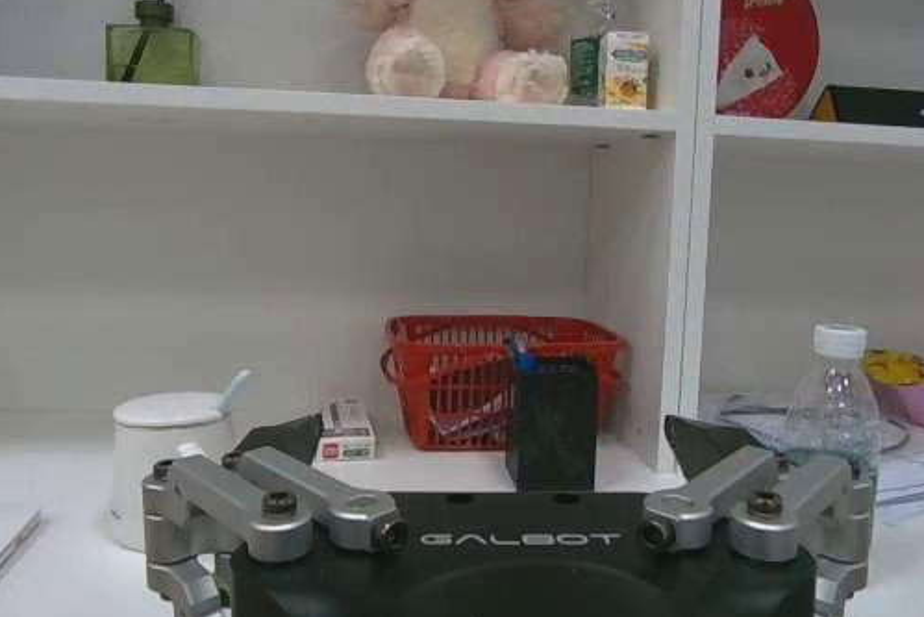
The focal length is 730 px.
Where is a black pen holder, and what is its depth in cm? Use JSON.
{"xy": [552, 421], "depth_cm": 63.4}
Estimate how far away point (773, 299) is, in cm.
95.7
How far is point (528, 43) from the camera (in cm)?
75.7
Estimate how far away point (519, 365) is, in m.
0.63
